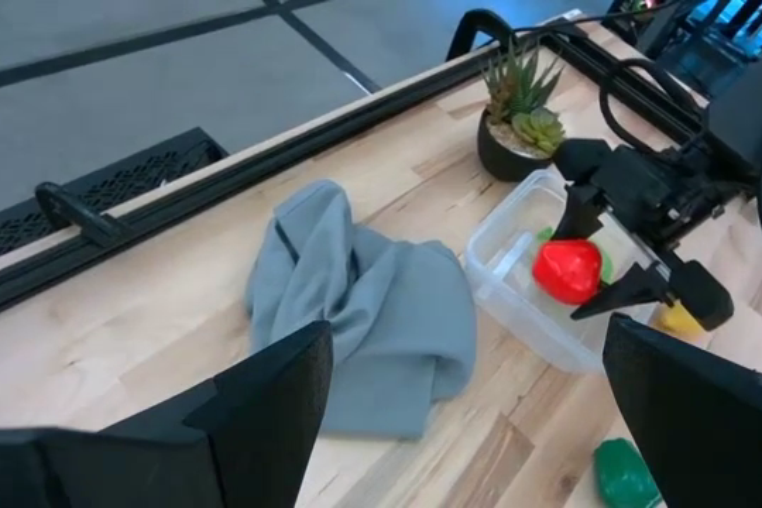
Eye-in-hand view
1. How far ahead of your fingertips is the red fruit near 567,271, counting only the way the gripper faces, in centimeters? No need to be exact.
27 cm.
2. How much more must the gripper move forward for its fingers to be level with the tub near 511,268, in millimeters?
358 mm.
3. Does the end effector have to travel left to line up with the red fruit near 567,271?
No.
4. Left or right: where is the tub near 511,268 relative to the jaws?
Right.
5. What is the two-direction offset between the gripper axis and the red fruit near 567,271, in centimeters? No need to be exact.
11 cm to the right, then 9 cm down.
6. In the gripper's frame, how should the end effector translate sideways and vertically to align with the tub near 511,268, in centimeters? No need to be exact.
8 cm to the right, then 12 cm down.
